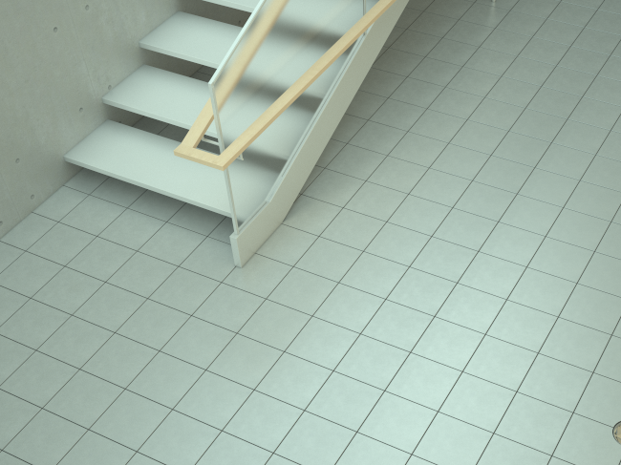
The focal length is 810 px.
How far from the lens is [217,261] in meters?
5.33

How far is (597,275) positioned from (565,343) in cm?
63

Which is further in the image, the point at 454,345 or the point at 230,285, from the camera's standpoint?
the point at 230,285

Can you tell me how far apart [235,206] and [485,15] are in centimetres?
350

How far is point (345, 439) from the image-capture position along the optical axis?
13.6ft

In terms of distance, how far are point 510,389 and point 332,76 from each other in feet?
7.97

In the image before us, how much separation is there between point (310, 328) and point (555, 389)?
56.8 inches

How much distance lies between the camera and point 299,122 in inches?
216

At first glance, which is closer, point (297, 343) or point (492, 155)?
point (297, 343)

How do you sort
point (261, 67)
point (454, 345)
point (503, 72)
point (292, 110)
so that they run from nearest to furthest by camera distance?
point (454, 345), point (261, 67), point (292, 110), point (503, 72)

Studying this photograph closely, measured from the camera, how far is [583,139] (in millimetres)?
6109

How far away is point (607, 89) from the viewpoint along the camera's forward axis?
6.59m

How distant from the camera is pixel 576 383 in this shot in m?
4.36

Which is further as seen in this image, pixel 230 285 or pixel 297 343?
pixel 230 285

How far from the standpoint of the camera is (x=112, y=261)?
17.7 ft

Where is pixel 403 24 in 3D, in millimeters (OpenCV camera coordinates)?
(783, -1632, 7495)

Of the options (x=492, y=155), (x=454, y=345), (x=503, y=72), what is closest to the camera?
(x=454, y=345)

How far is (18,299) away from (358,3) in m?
2.83

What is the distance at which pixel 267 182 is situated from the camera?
533 cm

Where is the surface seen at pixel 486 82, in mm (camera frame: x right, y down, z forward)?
(1350, -1086, 6746)

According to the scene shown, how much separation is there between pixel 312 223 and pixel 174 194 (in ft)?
2.98

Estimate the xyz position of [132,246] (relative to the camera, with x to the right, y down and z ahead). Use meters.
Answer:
(-1.14, 0.11, 5.48)

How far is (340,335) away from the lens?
15.6 feet
